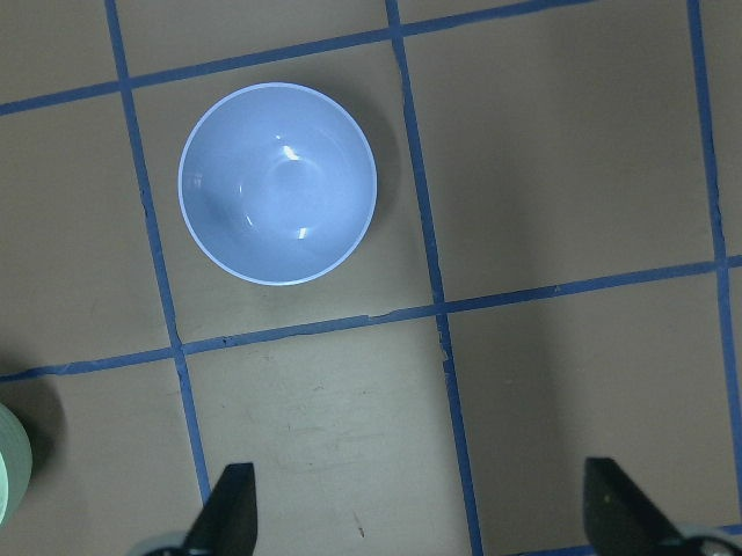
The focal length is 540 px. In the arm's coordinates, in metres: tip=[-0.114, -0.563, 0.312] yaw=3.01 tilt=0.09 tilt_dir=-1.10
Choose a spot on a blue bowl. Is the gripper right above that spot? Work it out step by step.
Blue bowl: at (276, 174)
Going straight down, the gripper lands at: (409, 329)
Gap right in the picture: about -0.111 m
Gap up in the picture: about 0.137 m
Picture right, in the arm's axes = (cos(yaw), sin(yaw)) = (cos(3.01), sin(3.01)) = (-0.991, 0.131)
Picture up, in the arm's axes = (-sin(yaw), cos(yaw)) = (-0.131, -0.991)
Move = gap right * picture right + gap up * picture up = -0.111 * (-0.991, 0.131) + 0.137 * (-0.131, -0.991) = (0.092, -0.150) m
Target = tip + move = (-0.114, -0.563) + (0.092, -0.150) = (-0.022, -0.713) m
Length of the move = sqrt(0.092^2 + (-0.150)^2) = 0.176 m
Lined up (within 0.02 m)? 0.176 >= 0.02, so no
